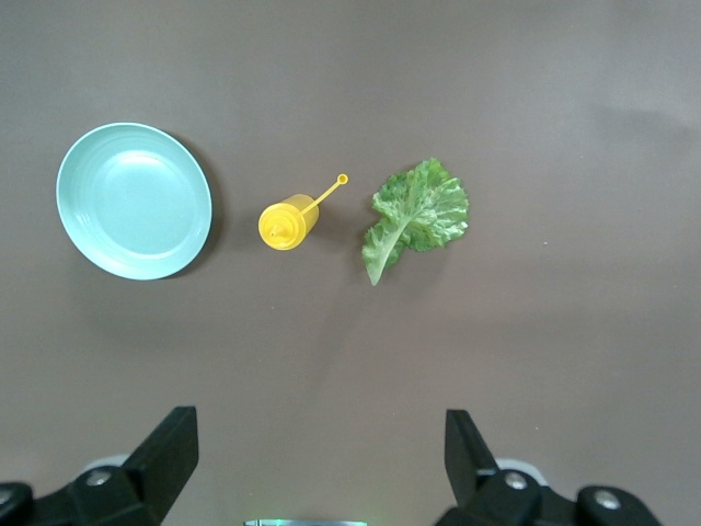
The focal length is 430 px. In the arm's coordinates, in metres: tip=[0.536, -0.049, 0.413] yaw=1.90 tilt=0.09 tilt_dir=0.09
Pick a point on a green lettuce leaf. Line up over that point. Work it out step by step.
Green lettuce leaf: pixel (422, 203)
Going straight down, the gripper lands at: (348, 247)
Error right in the image ~ 0.095 m
Error up in the image ~ 0.059 m
Image right, in the arm's axes = (cos(yaw), sin(yaw)) = (cos(1.90), sin(1.90)) = (-0.323, 0.946)
Image up, in the arm's axes = (-sin(yaw), cos(yaw)) = (-0.946, -0.323)
Move = error right * image right + error up * image up = 0.095 * (-0.323, 0.946) + 0.059 * (-0.946, -0.323) = (-0.086, 0.071) m
Target = tip + move = (0.536, -0.049) + (-0.086, 0.071) = (0.450, 0.022) m
Length of the move = sqrt((-0.086)**2 + 0.071**2) = 0.112 m
Lined up before the move (within 0.02 m)? 0.112 >= 0.02, so no
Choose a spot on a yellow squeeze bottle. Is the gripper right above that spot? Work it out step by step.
Yellow squeeze bottle: pixel (288, 219)
Going straight down, the gripper lands at: (348, 247)
Error right in the image ~ -0.054 m
Error up in the image ~ 0.052 m
Image right, in the arm's axes = (cos(yaw), sin(yaw)) = (cos(1.90), sin(1.90)) = (-0.323, 0.946)
Image up, in the arm's axes = (-sin(yaw), cos(yaw)) = (-0.946, -0.323)
Move = error right * image right + error up * image up = -0.054 * (-0.323, 0.946) + 0.052 * (-0.946, -0.323) = (-0.032, -0.068) m
Target = tip + move = (0.536, -0.049) + (-0.032, -0.068) = (0.504, -0.117) m
Length of the move = sqrt((-0.032)**2 + (-0.068)**2) = 0.075 m
Lined up (within 0.02 m)? 0.075 >= 0.02, so no
